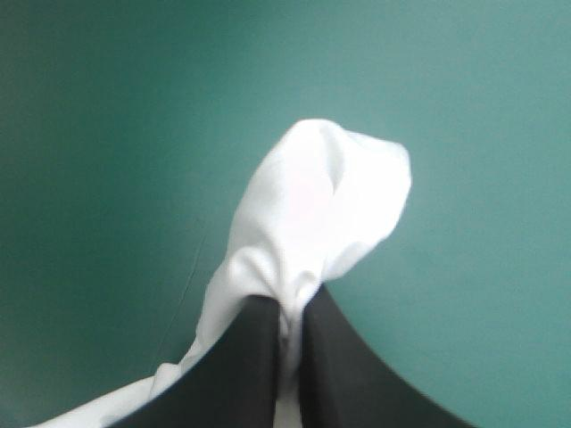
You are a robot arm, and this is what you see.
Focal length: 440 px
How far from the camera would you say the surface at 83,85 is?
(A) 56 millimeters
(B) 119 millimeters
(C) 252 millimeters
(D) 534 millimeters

(C)

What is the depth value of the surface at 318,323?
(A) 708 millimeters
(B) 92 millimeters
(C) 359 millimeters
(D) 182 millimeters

(B)

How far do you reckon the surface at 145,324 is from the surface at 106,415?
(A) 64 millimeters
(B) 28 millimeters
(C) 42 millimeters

(C)

